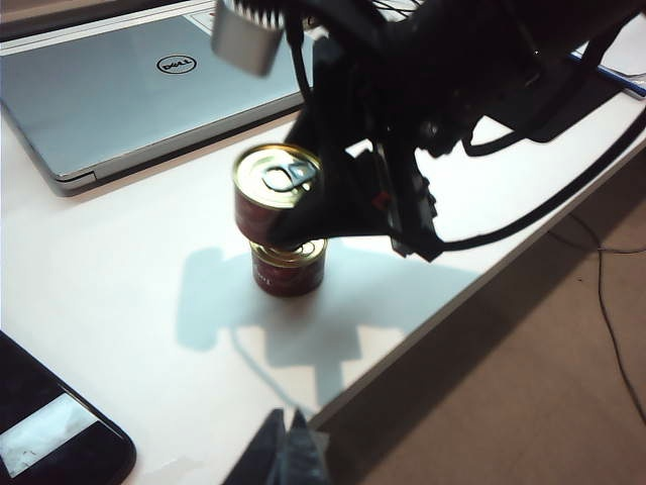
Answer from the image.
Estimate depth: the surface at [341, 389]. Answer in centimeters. 27.8 centimeters.
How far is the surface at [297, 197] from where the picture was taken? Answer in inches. 9.9 inches.
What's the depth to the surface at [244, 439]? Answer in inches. 10.0 inches.
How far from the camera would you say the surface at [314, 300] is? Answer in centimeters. 32.0 centimeters.
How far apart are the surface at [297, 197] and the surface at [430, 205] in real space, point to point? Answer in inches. 3.1 inches.
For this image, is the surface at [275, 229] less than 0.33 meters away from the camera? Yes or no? Yes.
